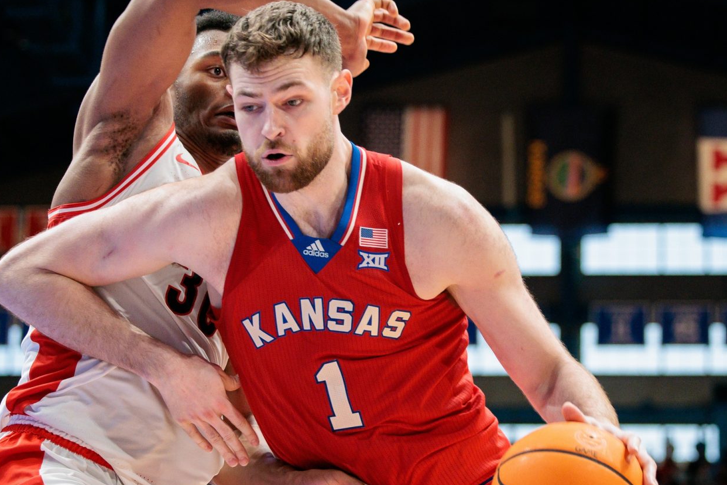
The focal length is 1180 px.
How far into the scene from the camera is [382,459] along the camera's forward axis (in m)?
3.67

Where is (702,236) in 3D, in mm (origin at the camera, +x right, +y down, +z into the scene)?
(7051, -106, 24949)

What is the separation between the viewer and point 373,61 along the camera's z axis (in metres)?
26.9

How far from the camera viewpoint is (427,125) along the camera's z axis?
25645 mm

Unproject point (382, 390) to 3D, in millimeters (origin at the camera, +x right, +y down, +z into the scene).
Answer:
(58, 453, 3597)

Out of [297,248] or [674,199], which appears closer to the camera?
[297,248]

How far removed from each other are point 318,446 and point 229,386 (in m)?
0.44

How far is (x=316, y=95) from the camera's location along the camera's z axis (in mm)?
3512

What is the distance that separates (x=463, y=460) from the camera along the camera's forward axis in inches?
147

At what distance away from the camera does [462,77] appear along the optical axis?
2752 cm

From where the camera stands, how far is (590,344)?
86.5 feet

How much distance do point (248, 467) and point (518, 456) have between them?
1.21m

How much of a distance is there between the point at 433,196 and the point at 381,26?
1210 mm

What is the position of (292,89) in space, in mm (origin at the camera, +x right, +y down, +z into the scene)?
(-208, -444, 3448)

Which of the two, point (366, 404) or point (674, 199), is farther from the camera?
point (674, 199)

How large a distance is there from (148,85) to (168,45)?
0.51 feet

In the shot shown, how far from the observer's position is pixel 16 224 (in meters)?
27.0

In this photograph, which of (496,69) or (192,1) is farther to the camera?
(496,69)

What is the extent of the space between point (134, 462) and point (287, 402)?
0.58 m

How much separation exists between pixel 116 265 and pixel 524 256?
23601 millimetres

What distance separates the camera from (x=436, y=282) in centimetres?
355
